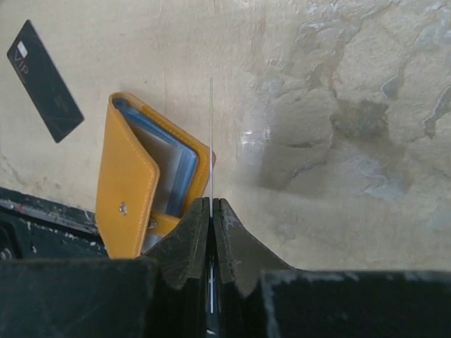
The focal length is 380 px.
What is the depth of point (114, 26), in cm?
23.0
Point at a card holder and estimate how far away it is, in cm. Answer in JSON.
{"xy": [129, 221], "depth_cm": 21.9}
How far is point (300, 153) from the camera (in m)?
0.187
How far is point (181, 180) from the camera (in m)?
0.215
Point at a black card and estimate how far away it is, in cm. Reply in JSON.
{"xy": [28, 56], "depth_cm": 29.6}
